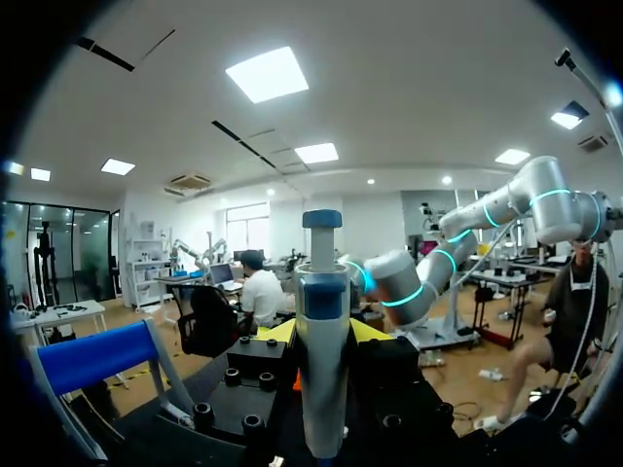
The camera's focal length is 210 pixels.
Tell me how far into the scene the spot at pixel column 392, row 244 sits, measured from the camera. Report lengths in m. 5.180 m
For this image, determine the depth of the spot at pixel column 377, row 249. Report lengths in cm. 520.9 cm
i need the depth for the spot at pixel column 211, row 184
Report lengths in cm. 392.9 cm
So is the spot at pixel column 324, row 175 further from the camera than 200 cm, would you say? yes
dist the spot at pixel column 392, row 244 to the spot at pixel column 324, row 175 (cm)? 259.2 cm
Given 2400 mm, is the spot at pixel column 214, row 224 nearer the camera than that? no
